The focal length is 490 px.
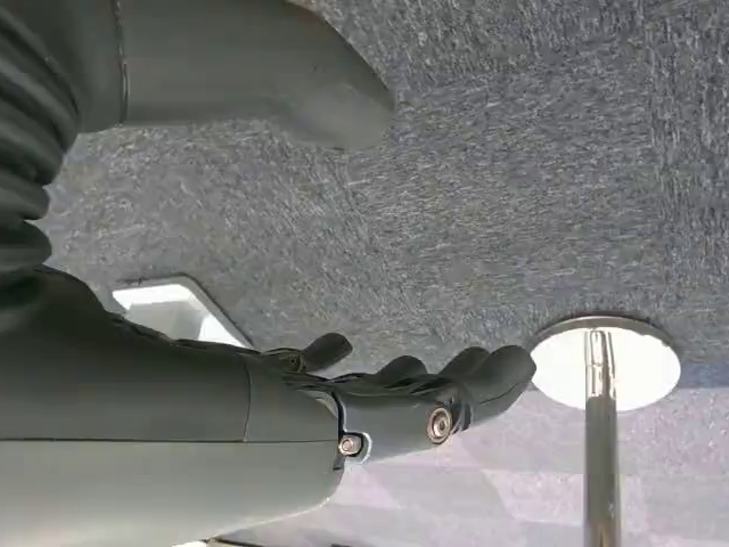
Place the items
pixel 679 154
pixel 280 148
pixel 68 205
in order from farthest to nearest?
pixel 68 205, pixel 280 148, pixel 679 154

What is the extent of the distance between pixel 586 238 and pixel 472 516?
1.226 meters

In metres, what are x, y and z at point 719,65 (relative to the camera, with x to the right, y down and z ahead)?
(0.428, -0.251, 0.561)

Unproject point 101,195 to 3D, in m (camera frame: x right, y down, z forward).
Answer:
(-0.574, -0.172, 1.121)

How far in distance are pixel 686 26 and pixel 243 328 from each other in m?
1.122

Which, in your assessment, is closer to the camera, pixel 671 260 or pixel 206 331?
pixel 671 260

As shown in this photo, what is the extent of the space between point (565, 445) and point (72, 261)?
1368 mm

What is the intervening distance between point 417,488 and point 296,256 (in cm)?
97.9

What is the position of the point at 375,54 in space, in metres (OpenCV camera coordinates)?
(0.016, -0.309, 0.695)

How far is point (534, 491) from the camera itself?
4.610 ft

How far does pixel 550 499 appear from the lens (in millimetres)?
1406

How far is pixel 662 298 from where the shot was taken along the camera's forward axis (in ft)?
2.691

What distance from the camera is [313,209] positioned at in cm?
94.5

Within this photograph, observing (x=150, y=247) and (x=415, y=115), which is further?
(x=150, y=247)

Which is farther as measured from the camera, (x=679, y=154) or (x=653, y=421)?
(x=653, y=421)

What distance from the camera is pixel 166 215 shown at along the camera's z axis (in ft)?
3.603

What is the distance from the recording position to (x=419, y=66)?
0.688 m

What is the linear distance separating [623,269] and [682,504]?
0.850 meters

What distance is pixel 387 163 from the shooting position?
0.820m

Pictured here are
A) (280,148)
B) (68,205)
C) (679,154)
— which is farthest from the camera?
(68,205)

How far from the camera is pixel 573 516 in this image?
1445 mm

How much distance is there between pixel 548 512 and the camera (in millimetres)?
1467

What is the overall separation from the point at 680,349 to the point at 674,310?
0.107 m
